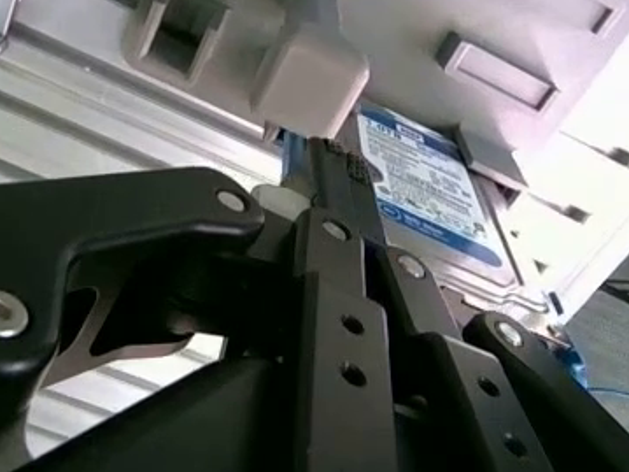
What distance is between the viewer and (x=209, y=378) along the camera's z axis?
84mm

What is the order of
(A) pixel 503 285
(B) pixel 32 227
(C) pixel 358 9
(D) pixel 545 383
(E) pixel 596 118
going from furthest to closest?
(E) pixel 596 118 > (C) pixel 358 9 > (A) pixel 503 285 > (D) pixel 545 383 > (B) pixel 32 227

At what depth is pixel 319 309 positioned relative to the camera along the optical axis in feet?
0.307

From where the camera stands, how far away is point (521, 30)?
13.13 inches

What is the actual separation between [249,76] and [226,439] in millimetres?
291

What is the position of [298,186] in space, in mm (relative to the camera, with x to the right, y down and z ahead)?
(-4, -11, 152)

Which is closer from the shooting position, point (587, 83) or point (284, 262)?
point (284, 262)

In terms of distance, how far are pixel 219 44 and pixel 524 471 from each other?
29.2 cm

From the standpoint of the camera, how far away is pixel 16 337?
0.071 metres

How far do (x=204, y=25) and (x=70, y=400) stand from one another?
289 millimetres

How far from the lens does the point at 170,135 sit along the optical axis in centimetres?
37.0

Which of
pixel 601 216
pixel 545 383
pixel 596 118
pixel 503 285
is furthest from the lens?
pixel 601 216

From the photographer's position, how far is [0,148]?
1.223ft

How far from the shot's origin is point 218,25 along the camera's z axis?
0.301 meters

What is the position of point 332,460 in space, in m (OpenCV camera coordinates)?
(0.002, 0.023, 0.070)

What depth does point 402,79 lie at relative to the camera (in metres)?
0.348

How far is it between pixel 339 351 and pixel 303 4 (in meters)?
0.194

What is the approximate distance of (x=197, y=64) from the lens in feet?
0.993

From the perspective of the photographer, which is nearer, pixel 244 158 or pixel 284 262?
pixel 284 262

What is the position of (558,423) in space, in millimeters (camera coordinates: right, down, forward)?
(37, 28, 106)

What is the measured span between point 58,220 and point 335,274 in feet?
0.137

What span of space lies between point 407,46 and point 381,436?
0.288m

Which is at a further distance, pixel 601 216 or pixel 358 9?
pixel 601 216
